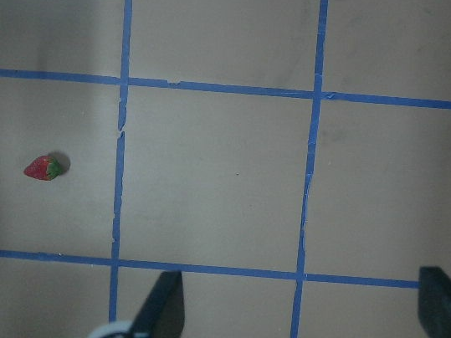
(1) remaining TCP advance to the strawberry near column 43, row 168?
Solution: 0.305 m
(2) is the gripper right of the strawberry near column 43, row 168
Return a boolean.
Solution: True
